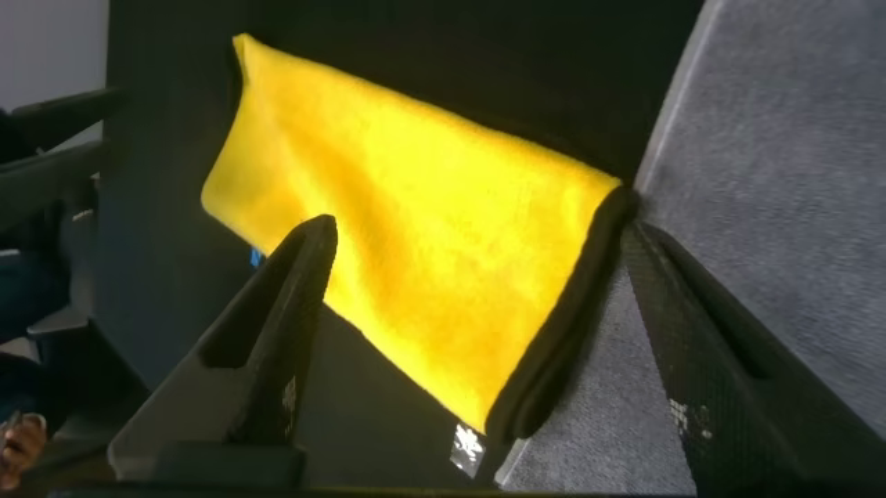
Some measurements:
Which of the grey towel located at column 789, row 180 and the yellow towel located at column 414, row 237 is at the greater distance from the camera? The yellow towel is farther.
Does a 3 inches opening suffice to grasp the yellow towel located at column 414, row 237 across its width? No.
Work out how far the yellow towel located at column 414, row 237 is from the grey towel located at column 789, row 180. Best guess: 16.5 centimetres.
